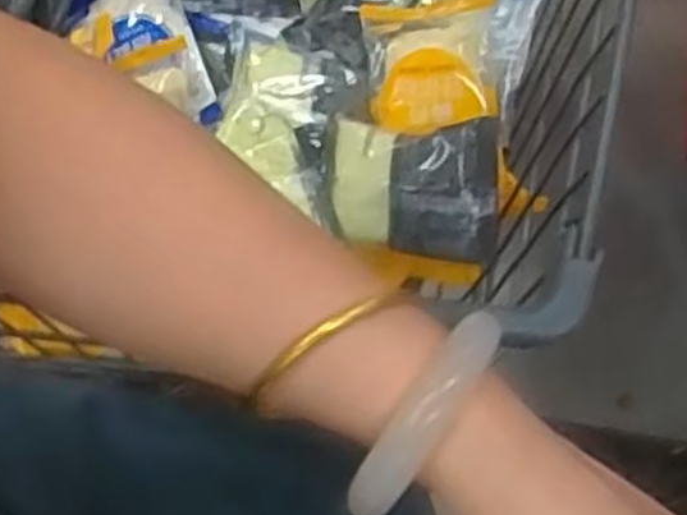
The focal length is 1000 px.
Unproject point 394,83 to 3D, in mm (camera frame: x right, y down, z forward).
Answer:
(28, -94, 537)

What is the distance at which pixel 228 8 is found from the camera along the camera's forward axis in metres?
0.576

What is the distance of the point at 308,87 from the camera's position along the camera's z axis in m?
0.551

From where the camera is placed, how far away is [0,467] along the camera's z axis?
17.57 inches

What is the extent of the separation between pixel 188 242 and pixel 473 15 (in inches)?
12.00

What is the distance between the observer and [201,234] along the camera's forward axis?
0.954ft

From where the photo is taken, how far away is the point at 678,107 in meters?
1.131

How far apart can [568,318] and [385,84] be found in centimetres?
23.3

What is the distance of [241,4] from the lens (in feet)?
1.899

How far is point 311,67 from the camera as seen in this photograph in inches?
22.25

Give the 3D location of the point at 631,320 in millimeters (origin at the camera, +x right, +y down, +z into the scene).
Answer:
(323, 70, 1116)

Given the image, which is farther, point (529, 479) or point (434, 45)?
point (434, 45)

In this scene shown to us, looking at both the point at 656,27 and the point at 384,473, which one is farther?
the point at 656,27

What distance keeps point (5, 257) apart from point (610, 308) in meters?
0.921

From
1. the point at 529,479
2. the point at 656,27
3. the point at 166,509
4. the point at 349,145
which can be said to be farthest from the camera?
the point at 656,27

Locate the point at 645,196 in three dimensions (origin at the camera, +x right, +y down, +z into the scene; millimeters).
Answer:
(345, -70, 1134)

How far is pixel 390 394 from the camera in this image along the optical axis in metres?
0.284

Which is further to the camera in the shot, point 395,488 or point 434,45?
point 434,45

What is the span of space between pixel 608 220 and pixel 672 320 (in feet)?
0.439

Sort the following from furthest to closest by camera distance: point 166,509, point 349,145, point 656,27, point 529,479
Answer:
1. point 656,27
2. point 349,145
3. point 166,509
4. point 529,479

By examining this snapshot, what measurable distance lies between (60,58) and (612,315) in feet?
3.004

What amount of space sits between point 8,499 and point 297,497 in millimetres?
138

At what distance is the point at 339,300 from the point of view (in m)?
0.293
